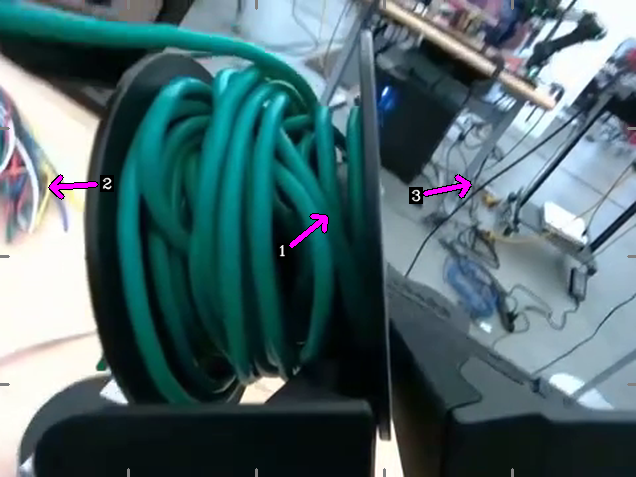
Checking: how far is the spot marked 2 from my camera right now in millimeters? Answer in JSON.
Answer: {"value_mm": 345}
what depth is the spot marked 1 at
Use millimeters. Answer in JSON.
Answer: {"value_mm": 89}
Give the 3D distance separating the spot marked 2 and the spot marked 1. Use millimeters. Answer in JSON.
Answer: {"value_mm": 333}
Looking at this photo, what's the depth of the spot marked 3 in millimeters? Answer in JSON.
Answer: {"value_mm": 2551}
